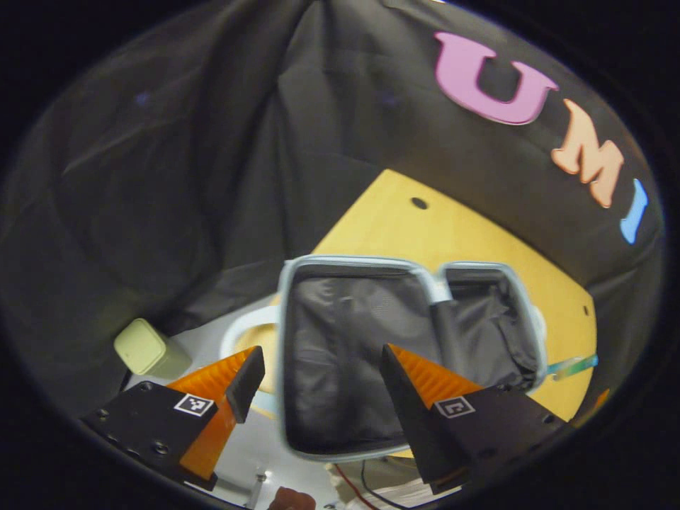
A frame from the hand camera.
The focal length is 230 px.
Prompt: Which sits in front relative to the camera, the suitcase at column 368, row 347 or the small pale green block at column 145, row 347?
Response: Closer: the suitcase

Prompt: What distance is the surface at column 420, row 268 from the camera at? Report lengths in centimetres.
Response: Close to 32.9 cm.

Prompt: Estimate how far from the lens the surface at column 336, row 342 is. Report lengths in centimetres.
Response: It's 25.5 cm away.

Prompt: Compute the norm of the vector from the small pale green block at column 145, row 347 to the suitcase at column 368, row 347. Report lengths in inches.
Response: Around 29.1 in.

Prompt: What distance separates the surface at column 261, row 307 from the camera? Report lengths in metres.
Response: Looks like 0.966 m.

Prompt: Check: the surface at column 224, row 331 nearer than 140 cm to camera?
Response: Yes.

